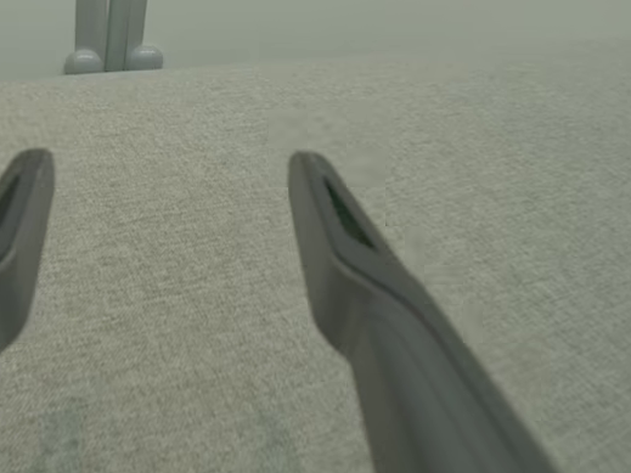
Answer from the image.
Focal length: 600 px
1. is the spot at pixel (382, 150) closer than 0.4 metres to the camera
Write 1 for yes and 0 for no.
1
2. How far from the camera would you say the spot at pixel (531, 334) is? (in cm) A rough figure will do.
Depth: 20 centimetres.
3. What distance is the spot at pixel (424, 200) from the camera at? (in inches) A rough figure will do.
Its depth is about 10 inches.
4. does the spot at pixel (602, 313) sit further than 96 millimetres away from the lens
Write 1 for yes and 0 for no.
1
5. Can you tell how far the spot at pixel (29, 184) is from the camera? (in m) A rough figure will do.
The camera is 0.09 metres from the spot at pixel (29, 184).
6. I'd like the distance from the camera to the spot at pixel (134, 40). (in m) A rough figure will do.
Approximately 0.58 metres.
